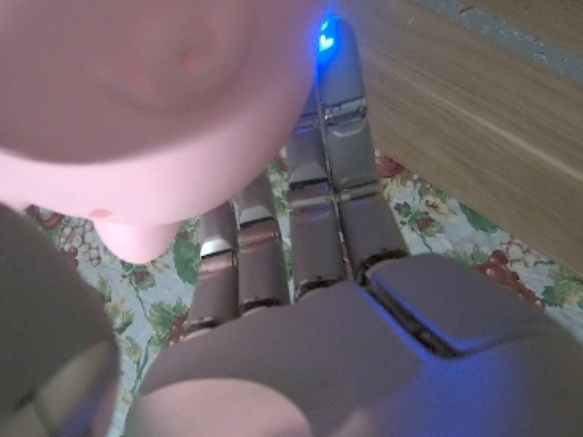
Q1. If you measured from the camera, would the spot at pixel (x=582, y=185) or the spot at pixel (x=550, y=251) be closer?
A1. spot at pixel (x=582, y=185)

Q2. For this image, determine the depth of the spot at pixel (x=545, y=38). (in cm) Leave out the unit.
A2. 28.5

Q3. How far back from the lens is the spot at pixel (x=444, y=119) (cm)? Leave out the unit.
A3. 42.1

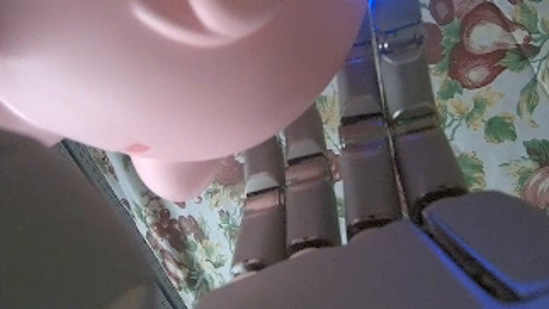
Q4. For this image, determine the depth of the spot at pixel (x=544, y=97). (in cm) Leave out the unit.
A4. 43.0

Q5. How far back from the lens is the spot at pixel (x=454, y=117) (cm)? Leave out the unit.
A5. 46.9

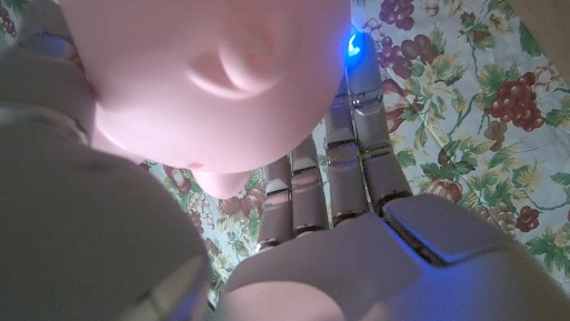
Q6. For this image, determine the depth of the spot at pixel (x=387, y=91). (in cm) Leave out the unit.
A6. 45.0

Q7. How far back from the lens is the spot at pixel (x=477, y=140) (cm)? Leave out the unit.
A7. 42.7

